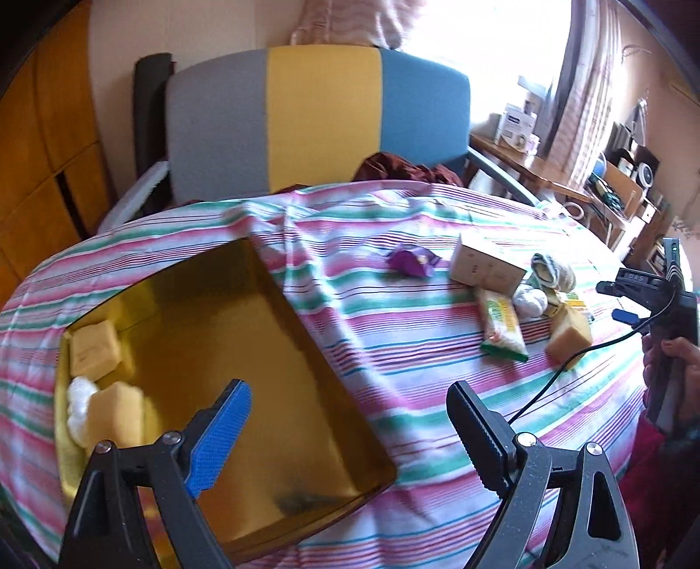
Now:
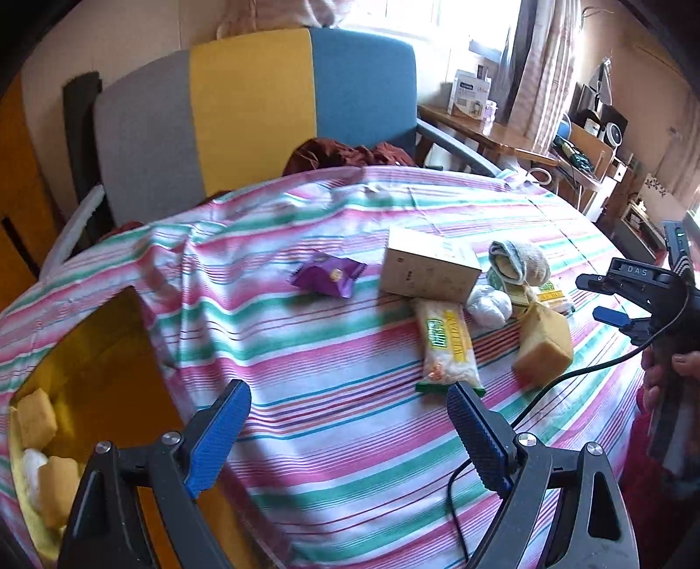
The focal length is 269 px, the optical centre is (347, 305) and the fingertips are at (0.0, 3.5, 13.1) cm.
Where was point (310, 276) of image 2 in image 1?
[400, 258]
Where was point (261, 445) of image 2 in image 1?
[365, 375]
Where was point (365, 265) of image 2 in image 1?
[439, 258]
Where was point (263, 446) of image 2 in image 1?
[367, 376]
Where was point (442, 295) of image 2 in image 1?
[497, 288]
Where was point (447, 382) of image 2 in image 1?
[502, 345]
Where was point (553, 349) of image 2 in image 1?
[578, 334]
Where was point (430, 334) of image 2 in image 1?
[490, 311]
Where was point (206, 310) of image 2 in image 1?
[311, 271]
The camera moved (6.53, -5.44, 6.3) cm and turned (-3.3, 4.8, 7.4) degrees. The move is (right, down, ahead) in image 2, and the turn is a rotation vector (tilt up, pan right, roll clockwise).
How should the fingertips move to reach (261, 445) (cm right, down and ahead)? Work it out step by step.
Match in image 1: (365, 375)
Lens distortion: too large to triangulate
Depth by eye: about 16.6 cm
Right of the camera: about -6.1 cm
Down from the camera: about 9.9 cm
Offset = (right, down, depth) - fingertips = (-6.1, 9.9, 16.6) - (0.0, 3.5, 13.1) = (-6.1, 6.4, 3.5) cm
Would the fingertips close on that exact spot? no
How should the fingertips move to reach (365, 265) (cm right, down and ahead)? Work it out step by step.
Match in image 1: (439, 258)
Lens distortion: too large to triangulate
Depth by eye: about 28.2 cm
Right of the camera = (x - centre x) * depth / focal length = (365 - 347) * 28.2 / 269 = 1.9 cm
Down from the camera = (y - centre y) * depth / focal length = (265 - 305) * 28.2 / 269 = -4.2 cm
Offset = (right, down, depth) - fingertips = (1.9, -4.2, 28.2) - (0.0, 3.5, 13.1) = (1.9, -7.7, 15.1) cm
Would the fingertips close on that exact spot? no
